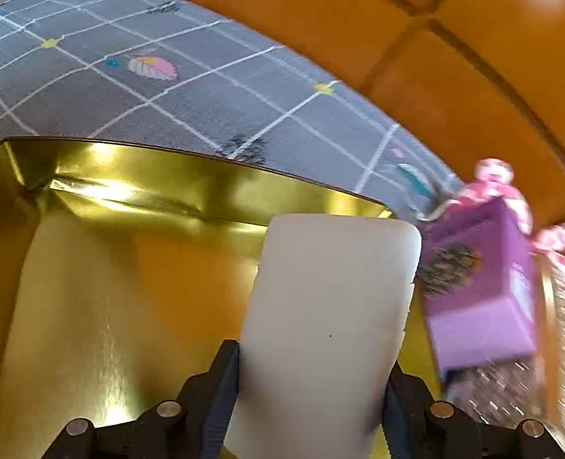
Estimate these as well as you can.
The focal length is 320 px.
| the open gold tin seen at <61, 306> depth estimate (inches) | 5.9 |
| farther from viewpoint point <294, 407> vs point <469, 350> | point <469, 350> |
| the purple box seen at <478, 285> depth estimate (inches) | 6.3 |
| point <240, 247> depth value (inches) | 8.3 |
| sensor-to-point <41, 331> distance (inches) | 5.4 |
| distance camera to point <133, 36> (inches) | 13.0 |
